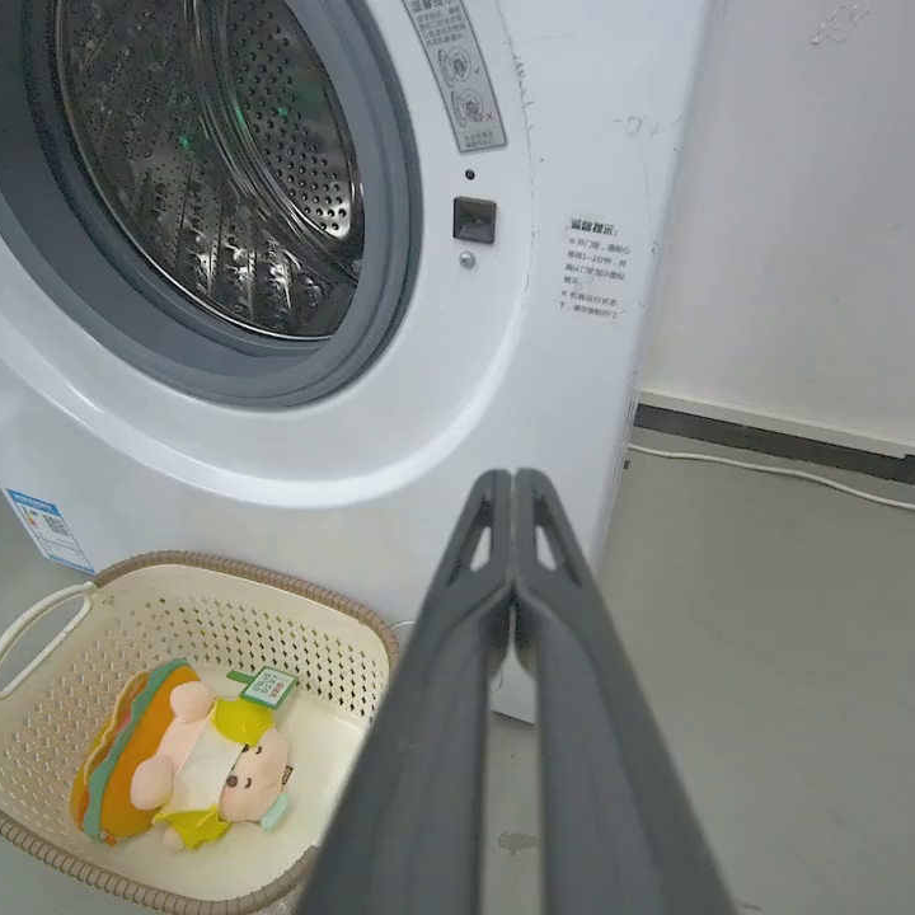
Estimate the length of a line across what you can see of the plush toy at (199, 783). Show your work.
Real size ~ 15.8 cm
Edge pixels: (102, 730), (273, 825)
Size in pixels = sqrt((273 - 102)**2 + (825 - 730)**2) = 196 px
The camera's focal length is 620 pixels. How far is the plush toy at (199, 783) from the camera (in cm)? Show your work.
Depth = focal length * real size / size in pixels = 620 * 15.8 / 196 = 50.0 cm
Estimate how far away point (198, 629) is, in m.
0.60
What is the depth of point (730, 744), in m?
0.60
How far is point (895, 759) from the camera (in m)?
0.59
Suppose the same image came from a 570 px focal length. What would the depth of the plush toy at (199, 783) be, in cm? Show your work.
Depth = focal length * real size / size in pixels = 570 * 15.8 / 196 = 45.9 cm
